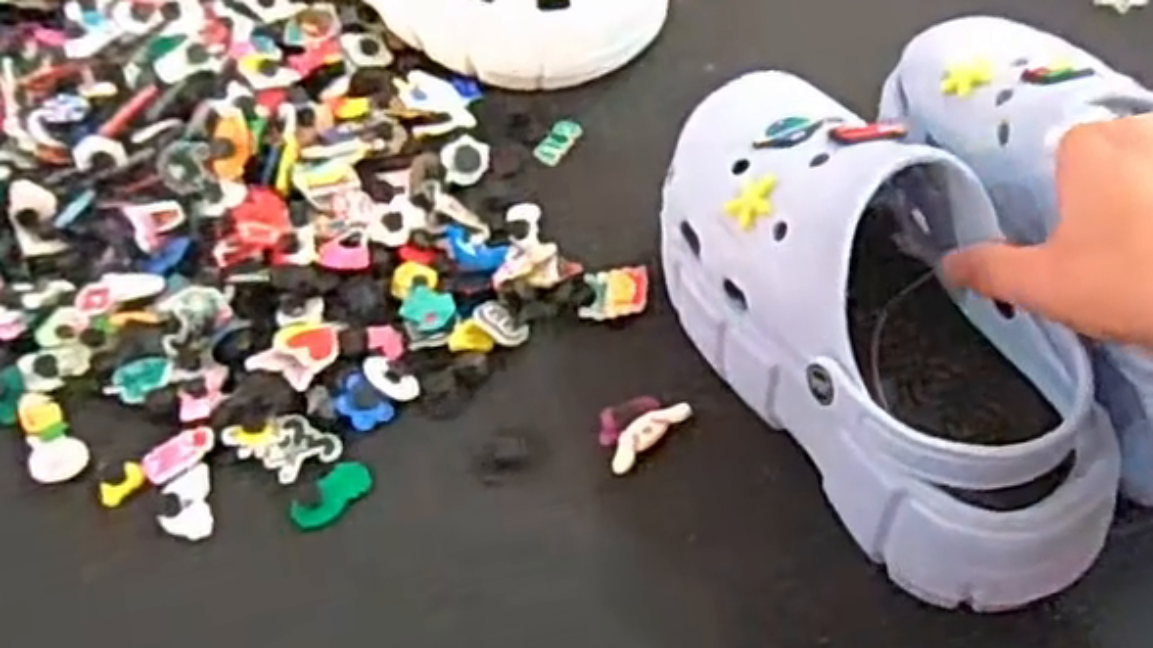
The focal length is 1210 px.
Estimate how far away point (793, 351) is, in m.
0.452
